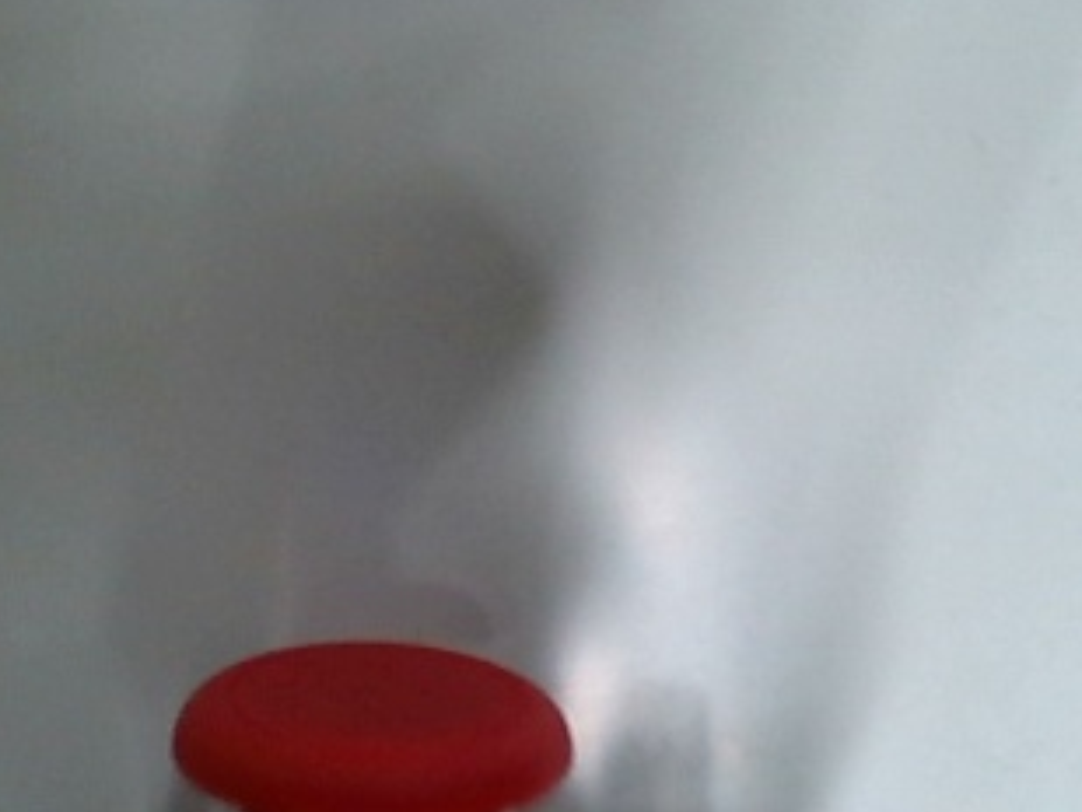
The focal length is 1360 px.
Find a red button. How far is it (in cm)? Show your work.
Location: (372, 757)
Endpoints: (176, 756), (569, 756)
Size in pixels = 569 − 176 = 393 px
Real size ≈ 3.8 cm
Depth = focal length × real size ÷ size in pixels = 1360 × 3.8 ÷ 393 = 13.2 cm
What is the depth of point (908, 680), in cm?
17.2
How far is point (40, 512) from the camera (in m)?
0.17
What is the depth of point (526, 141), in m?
0.17
